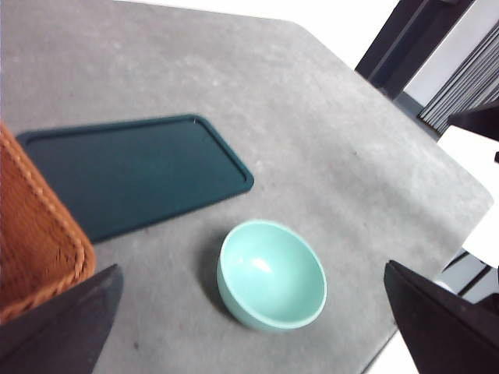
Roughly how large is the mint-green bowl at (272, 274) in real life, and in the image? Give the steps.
Actual size ≈ 11.9 cm
Edge pixels: (271, 221), (271, 330)
Size in the image = 330 − 221 = 109 px
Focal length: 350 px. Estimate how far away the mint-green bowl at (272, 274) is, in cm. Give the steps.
Depth = focal length × actual size / size in the image = 350 × 11.9 / 109 = 38.2 cm
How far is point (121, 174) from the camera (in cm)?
42.2
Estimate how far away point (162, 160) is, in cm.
46.7
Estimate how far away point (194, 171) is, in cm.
47.7
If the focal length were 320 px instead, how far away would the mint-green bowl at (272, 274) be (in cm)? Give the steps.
Depth = focal length × actual size / size in the image = 320 × 11.9 / 109 = 34.9 cm
